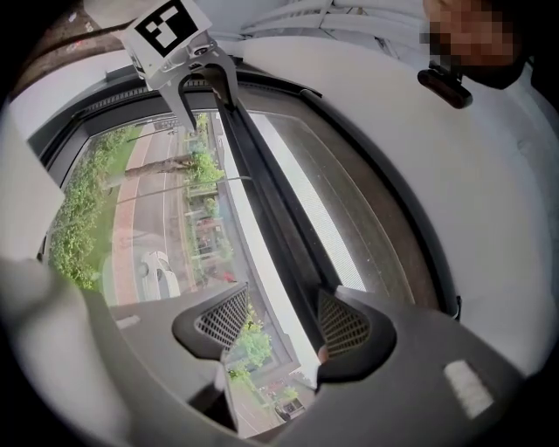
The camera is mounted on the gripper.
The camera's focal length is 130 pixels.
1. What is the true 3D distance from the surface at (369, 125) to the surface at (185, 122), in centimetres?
Looks like 47.9 cm.
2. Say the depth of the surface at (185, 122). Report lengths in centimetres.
The camera is 14.0 cm from the surface at (185, 122).
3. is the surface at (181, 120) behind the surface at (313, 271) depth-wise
Yes
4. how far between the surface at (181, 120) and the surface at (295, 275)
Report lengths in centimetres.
Around 24.6 cm.
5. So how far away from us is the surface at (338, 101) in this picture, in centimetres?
About 37.3 cm.
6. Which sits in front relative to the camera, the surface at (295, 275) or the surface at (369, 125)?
The surface at (295, 275), I think.
